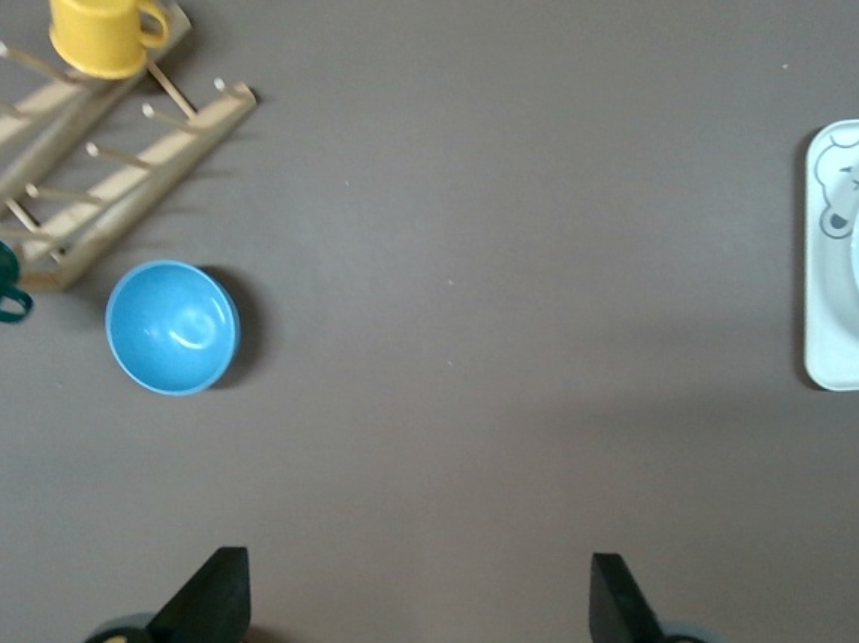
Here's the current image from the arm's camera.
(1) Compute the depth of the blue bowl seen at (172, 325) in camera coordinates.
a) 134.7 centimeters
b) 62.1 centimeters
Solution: b
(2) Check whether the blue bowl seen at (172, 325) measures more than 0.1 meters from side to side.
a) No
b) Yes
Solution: b
